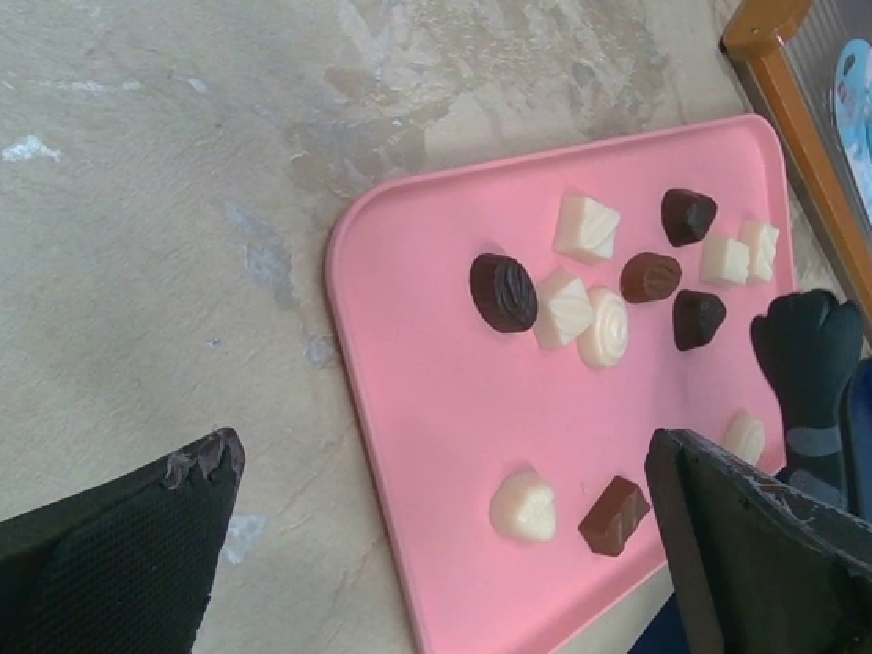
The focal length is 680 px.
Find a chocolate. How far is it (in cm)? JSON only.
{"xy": [500, 280], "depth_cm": 27.6}
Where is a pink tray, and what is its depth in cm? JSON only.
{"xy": [481, 406], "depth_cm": 28.8}
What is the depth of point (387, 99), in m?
0.253
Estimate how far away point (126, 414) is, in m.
0.204
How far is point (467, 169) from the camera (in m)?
0.266
